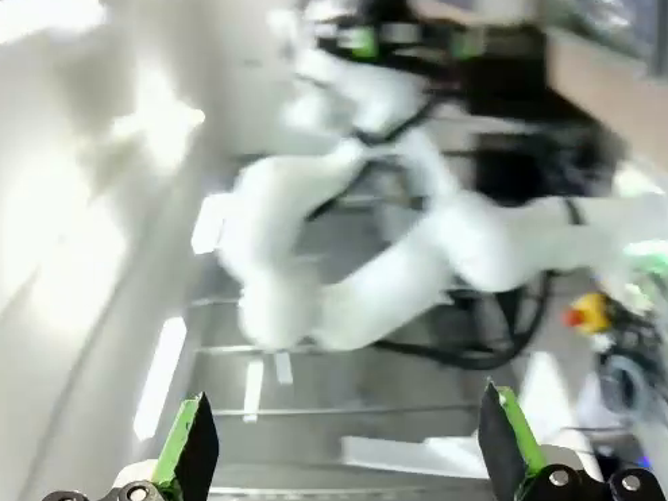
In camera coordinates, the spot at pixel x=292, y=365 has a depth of 3.83 m.
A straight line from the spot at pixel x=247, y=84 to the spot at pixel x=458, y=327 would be 3.75 m long.
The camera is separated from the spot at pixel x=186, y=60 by 3.94 m.
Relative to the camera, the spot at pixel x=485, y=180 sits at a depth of 2.72 m.
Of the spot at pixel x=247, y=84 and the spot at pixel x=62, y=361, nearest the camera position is the spot at pixel x=62, y=361.
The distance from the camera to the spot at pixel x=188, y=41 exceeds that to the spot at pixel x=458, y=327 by 0.98 m.
